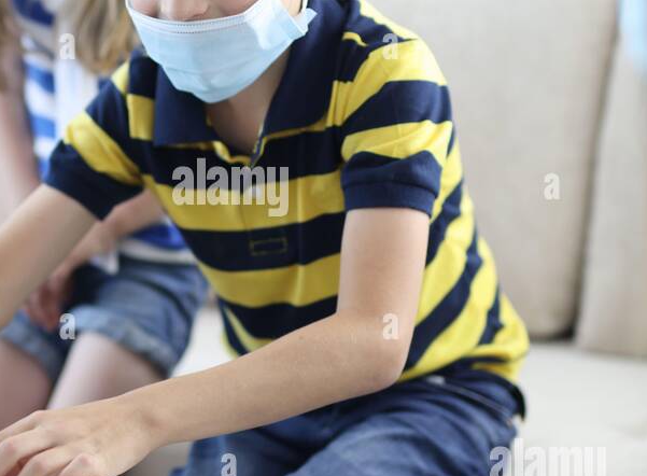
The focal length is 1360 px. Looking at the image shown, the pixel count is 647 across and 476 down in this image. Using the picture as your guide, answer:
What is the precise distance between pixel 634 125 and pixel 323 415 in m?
0.65

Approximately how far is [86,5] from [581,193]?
662mm

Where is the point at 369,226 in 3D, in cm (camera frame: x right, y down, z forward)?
(4, -1, 107)

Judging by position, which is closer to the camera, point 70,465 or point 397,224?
point 70,465

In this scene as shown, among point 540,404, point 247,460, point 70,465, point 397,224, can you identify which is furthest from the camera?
point 540,404

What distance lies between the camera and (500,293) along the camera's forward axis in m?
1.36

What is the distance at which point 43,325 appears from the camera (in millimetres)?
1531

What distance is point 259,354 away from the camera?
1015 mm

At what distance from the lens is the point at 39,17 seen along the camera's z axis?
61.9 inches

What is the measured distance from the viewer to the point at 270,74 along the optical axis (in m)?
1.19

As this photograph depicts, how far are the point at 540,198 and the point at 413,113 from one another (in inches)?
24.7

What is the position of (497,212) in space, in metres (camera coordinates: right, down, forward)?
(0.22, -0.03, 1.73)

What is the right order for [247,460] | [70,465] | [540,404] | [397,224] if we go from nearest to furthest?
1. [70,465]
2. [397,224]
3. [247,460]
4. [540,404]

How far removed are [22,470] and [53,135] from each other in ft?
2.62

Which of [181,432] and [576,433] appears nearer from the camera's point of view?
[181,432]

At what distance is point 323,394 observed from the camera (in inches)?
40.1

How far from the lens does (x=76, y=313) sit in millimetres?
1499

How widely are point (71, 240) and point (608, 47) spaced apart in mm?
814

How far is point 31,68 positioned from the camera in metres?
1.62

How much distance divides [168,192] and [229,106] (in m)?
0.10

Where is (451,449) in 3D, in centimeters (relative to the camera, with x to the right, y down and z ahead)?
(11, 19, 120)

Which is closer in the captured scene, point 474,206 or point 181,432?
point 181,432

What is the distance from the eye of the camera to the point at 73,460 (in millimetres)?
868
